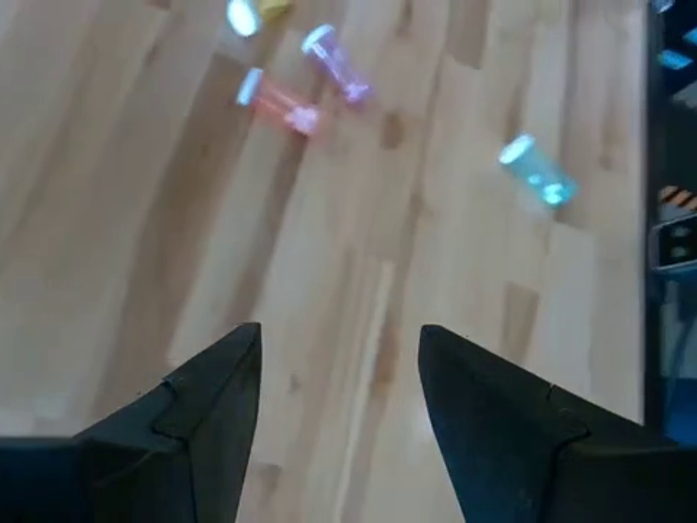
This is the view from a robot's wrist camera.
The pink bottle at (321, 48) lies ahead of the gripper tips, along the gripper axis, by 306 mm.
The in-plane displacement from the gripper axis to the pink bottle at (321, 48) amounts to 1 mm to the right and 90 mm up.
